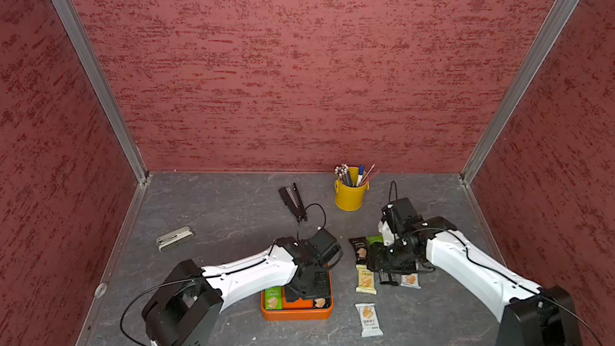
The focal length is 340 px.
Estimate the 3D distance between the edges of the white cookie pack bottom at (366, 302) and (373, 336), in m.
0.084
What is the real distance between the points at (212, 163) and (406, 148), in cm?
69.1
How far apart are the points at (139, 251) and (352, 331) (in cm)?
67.3
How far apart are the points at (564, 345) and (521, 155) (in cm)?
70.9
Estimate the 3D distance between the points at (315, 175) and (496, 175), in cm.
59.8
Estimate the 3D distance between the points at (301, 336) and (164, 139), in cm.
77.9
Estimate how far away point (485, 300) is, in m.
0.520
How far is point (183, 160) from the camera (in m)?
1.233
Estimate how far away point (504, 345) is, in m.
0.479
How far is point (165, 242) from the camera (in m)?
1.029
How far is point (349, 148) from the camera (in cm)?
118.6
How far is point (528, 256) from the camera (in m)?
0.972
